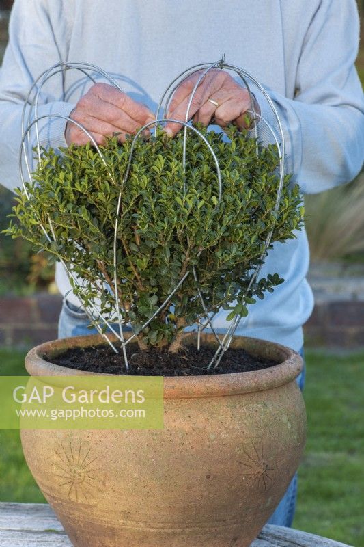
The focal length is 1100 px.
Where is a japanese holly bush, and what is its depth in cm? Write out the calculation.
Position in the image: (162, 225)
Edges: (10, 223), (297, 228)
Size in the image = sqrt((297 - 10)^2 + (228 - 223)^2) = 287 px
Real size: about 32.3 cm
Distance from the camera = focal length * real size / size in the image = 1100 * 32.3 / 287 = 123.8 cm
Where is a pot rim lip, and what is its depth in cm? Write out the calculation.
Position in the image: (183, 381)
Edges: (25, 361), (298, 375)
Size in the image = sqrt((298 - 25)^2 + (375 - 361)^2) = 273 px
Real size: about 29.7 cm
Distance from the camera = focal length * real size / size in the image = 1100 * 29.7 / 273 = 119.7 cm
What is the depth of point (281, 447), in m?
1.21
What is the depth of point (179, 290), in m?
1.27
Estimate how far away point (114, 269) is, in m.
1.24
